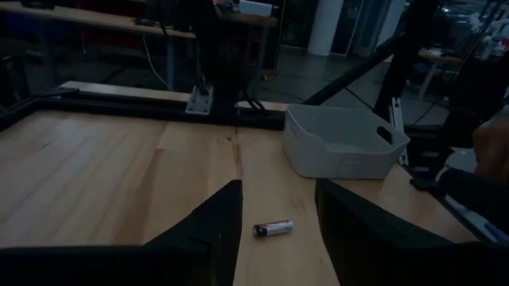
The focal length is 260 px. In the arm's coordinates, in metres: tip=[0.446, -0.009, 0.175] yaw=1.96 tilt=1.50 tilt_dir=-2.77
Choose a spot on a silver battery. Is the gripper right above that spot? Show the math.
Silver battery: at (273, 229)
Where the gripper would land: below the picture
Error right in the picture ≈ 0.033 m
Error up in the picture ≈ 0.147 m
Picture right, in the arm's axes = (cos(yaw), sin(yaw)) = (cos(1.96), sin(1.96)) = (-0.379, 0.925)
Picture up, in the arm's axes = (-sin(yaw), cos(yaw)) = (-0.925, -0.379)
Move = error right × picture right + error up × picture up = 0.033 × (-0.379, 0.925) + 0.147 × (-0.925, -0.379) = (-0.148, -0.025) m
Goal = tip + move = (0.446, -0.009) + (-0.148, -0.025) = (0.298, -0.034) m
Length of the move = √((-0.148)² + (-0.025)²) = 0.150 m
Lined up (within 0.02 m)? 0.150 ≥ 0.02, so no
